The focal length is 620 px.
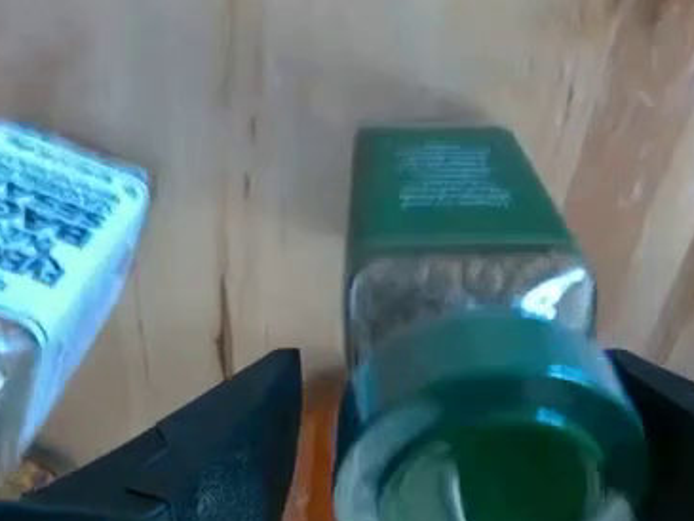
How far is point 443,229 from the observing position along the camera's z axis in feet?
0.344

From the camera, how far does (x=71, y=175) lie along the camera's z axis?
0.155 metres

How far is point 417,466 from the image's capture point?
0.250 feet

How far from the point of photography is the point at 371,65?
16.0 centimetres

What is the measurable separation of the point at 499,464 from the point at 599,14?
0.124m

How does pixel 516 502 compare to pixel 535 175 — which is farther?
pixel 535 175

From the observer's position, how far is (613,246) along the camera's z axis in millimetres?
185

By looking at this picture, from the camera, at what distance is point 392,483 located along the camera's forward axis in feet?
0.250

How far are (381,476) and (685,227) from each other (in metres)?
0.148

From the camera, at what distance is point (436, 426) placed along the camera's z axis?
0.073 m

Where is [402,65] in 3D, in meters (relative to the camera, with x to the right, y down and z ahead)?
(0.015, -0.050, 0.160)

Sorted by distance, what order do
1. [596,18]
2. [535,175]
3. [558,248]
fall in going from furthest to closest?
[596,18], [535,175], [558,248]

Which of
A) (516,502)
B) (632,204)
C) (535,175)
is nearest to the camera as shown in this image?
(516,502)

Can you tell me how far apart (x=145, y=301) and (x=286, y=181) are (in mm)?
62

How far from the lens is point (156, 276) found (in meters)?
0.195

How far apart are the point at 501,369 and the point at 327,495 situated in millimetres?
113

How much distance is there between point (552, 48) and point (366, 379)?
0.114 m

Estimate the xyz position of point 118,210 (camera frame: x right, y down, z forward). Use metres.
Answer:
(-0.055, -0.012, 0.154)

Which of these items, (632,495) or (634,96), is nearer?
(632,495)

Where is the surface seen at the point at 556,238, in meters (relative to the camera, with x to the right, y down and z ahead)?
(0.035, -0.004, 0.101)

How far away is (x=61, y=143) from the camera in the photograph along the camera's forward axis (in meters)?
0.164

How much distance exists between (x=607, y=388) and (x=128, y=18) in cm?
14.1
